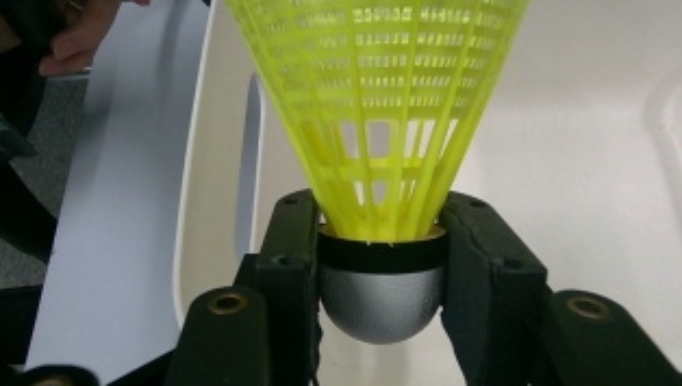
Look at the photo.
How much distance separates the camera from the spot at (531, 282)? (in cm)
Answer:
Approximately 7.1 cm
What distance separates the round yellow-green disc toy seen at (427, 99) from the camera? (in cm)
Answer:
Round yellow-green disc toy not found
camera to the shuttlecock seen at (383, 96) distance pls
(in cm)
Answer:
Approximately 7.6 cm
